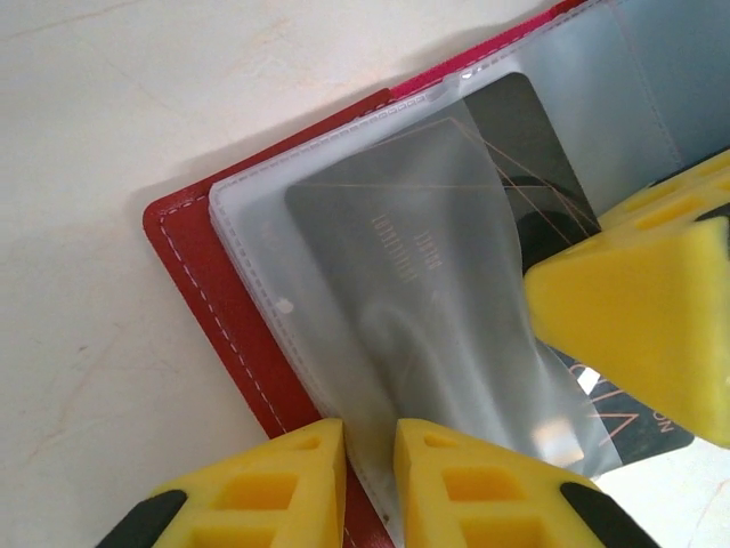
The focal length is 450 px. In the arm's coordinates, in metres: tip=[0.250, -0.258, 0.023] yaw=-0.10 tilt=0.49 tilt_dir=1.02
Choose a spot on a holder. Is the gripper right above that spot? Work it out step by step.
Holder: at (201, 297)
Where the gripper would land: (371, 437)
Offset right in the picture ≈ -0.034 m
Offset up in the picture ≈ 0.031 m
Picture right, in the arm's axes = (cos(yaw), sin(yaw)) = (cos(-0.10), sin(-0.10)) = (0.995, -0.100)
Picture up, in the arm's axes = (-sin(yaw), cos(yaw)) = (0.100, 0.995)
Move = offset right · picture right + offset up · picture up = -0.034 · (0.995, -0.100) + 0.031 · (0.100, 0.995) = (-0.031, 0.034) m
New position = tip + move = (0.250, -0.258) + (-0.031, 0.034) = (0.219, -0.224) m
Distance to move = √((-0.031)² + 0.034²) = 0.046 m
Lined up (within 0.02 m)? 0.046 ≥ 0.02, so no
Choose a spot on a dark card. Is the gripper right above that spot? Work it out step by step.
Dark card: at (398, 274)
Where the gripper would land: (371, 437)
Offset right in the picture ≈ 0.007 m
Offset up in the picture ≈ 0.035 m
Picture right, in the arm's axes = (cos(yaw), sin(yaw)) = (cos(-0.10), sin(-0.10)) = (0.995, -0.100)
Picture up, in the arm's axes = (-sin(yaw), cos(yaw)) = (0.100, 0.995)
Move = offset right · picture right + offset up · picture up = 0.007 · (0.995, -0.100) + 0.035 · (0.100, 0.995) = (0.010, 0.034) m
New position = tip + move = (0.250, -0.258) + (0.010, 0.034) = (0.260, -0.224) m
Distance to move = √(0.010² + 0.034²) = 0.035 m
Lined up (within 0.02 m)? 0.035 ≥ 0.02, so no
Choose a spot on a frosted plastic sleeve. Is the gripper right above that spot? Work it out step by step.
Frosted plastic sleeve: at (262, 240)
Where the gripper would land: (371, 437)
Offset right in the picture ≈ -0.021 m
Offset up in the picture ≈ 0.042 m
Picture right, in the arm's axes = (cos(yaw), sin(yaw)) = (cos(-0.10), sin(-0.10)) = (0.995, -0.100)
Picture up, in the arm's axes = (-sin(yaw), cos(yaw)) = (0.100, 0.995)
Move = offset right · picture right + offset up · picture up = -0.021 · (0.995, -0.100) + 0.042 · (0.100, 0.995) = (-0.017, 0.044) m
New position = tip + move = (0.250, -0.258) + (-0.017, 0.044) = (0.233, -0.214) m
Distance to move = √((-0.017)² + 0.044²) = 0.047 m
Lined up (within 0.02 m)? 0.047 ≥ 0.02, so no
